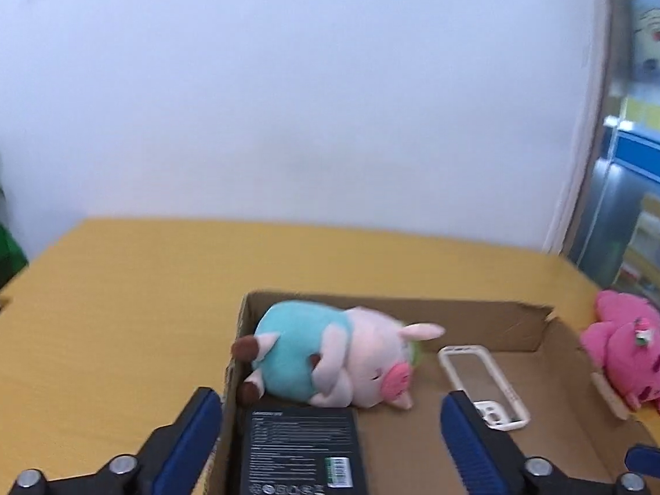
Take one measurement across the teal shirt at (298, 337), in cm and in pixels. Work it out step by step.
Actual span ≈ 9.9 cm
Edge pixels: (267, 391), (319, 304)
Span in pixels = √((319 − 267)² + (391 − 304)²) = 101 px
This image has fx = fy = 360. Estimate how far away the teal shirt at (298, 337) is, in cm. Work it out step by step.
Distance = focal length × actual span / span in pixels = 360 × 9.9 / 101 = 35.3 cm
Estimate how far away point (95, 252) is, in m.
0.606
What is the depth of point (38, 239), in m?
0.764
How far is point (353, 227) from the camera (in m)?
0.849
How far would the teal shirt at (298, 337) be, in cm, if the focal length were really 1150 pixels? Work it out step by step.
Distance = focal length × actual span / span in pixels = 1150 × 9.9 / 101 = 112.7 cm
